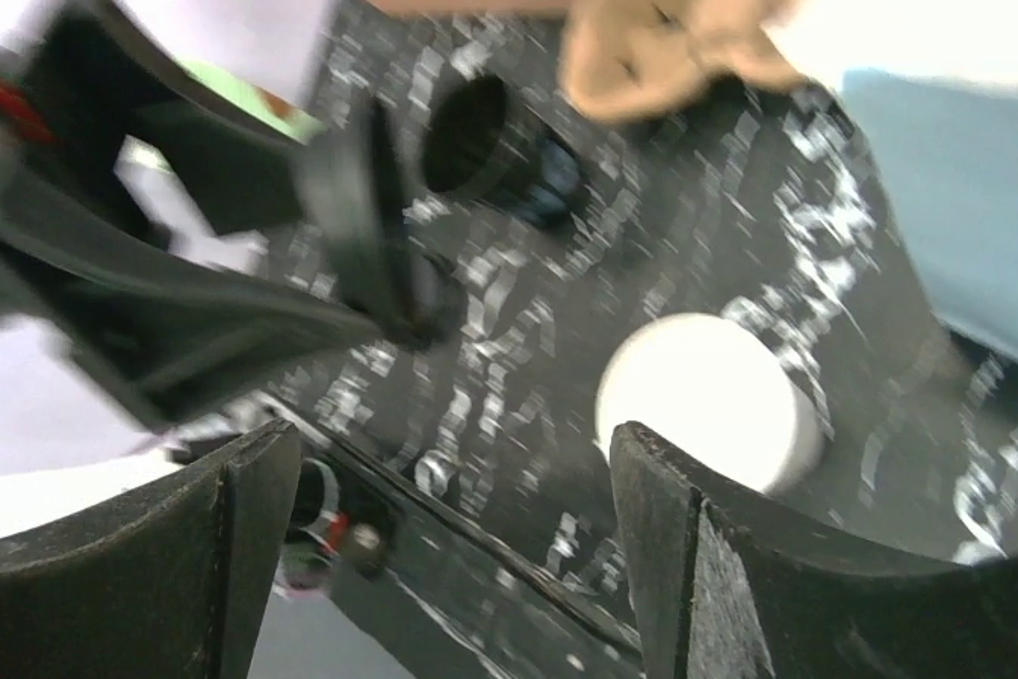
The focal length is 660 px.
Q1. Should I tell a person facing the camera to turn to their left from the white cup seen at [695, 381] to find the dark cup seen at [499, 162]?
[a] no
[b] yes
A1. a

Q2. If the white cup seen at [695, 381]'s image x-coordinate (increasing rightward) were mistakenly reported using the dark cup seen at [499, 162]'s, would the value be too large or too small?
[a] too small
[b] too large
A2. a

